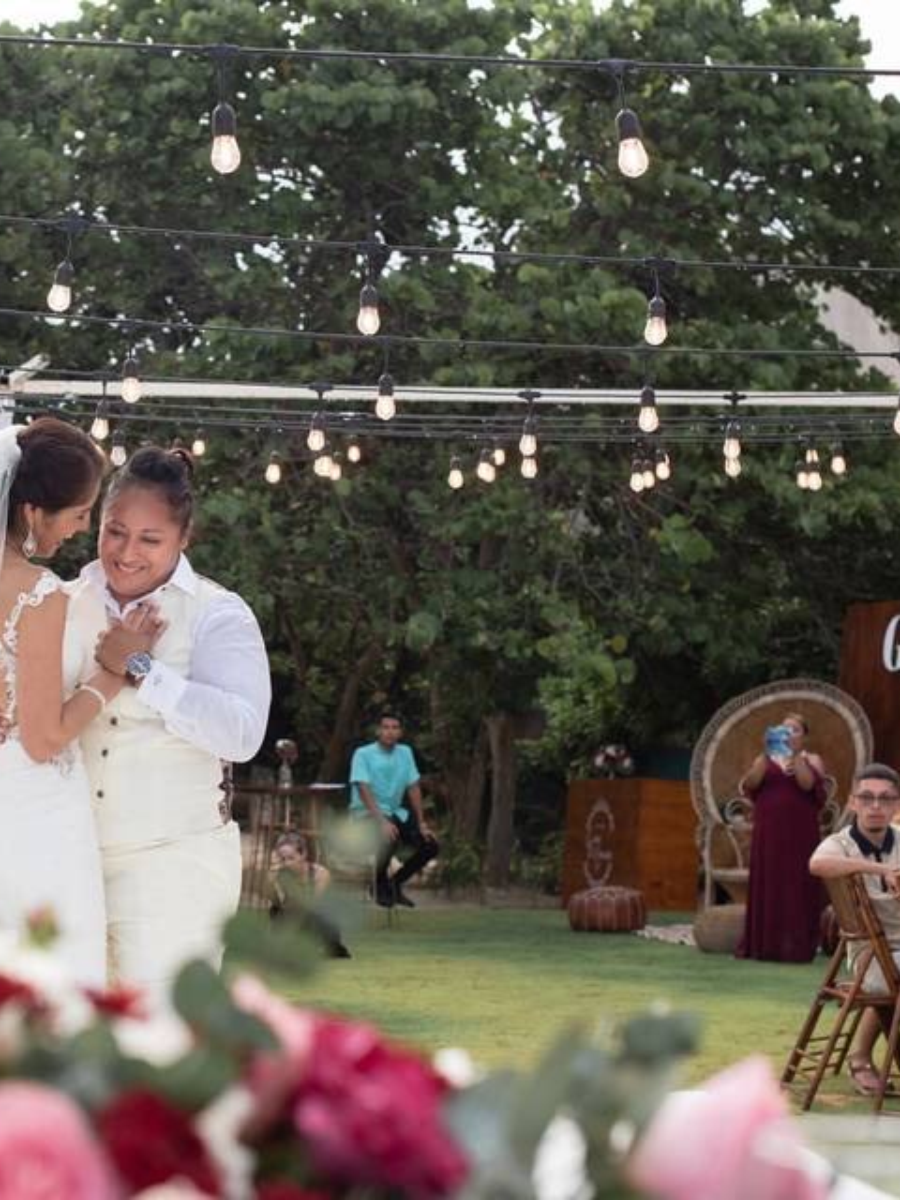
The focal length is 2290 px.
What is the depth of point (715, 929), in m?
13.55
